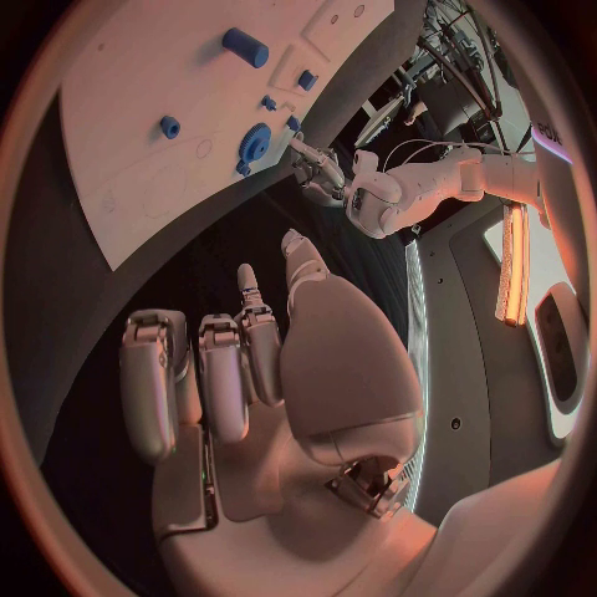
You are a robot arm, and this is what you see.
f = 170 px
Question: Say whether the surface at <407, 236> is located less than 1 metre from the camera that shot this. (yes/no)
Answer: No.

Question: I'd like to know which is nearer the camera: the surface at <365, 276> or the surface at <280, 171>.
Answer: The surface at <280, 171>.

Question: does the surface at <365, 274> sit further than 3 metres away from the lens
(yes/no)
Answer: No.

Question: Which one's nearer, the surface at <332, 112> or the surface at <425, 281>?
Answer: The surface at <332, 112>.

